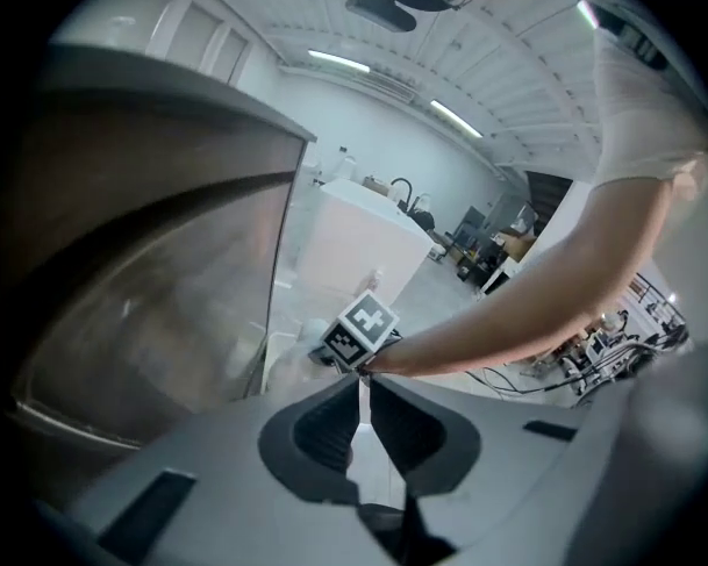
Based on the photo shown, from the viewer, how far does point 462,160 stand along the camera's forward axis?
173.33 inches

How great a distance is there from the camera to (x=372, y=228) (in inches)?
50.90

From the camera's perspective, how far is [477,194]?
4.822m

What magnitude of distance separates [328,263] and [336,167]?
466.1cm

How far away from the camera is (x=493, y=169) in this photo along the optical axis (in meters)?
4.221

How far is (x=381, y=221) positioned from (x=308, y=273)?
0.748 metres

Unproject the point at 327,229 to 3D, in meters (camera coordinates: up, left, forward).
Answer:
(0.403, 0.203, 1.324)

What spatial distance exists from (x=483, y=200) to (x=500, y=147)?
74.72 inches

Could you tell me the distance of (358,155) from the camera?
4.632m

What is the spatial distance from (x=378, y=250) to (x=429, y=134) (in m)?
5.338

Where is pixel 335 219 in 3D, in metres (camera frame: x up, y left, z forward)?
(0.466, 0.139, 1.272)

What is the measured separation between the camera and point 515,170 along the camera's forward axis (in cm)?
356.7

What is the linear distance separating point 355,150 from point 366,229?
474.5 cm

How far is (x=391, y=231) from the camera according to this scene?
129.4 centimetres

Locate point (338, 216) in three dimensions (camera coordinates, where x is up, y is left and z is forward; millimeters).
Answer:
(480, 113, 1262)

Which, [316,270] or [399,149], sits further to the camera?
[399,149]

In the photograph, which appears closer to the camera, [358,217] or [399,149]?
[358,217]

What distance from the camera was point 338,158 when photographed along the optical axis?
4.698 metres

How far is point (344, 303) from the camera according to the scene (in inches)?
58.09

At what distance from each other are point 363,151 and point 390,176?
41.60 inches
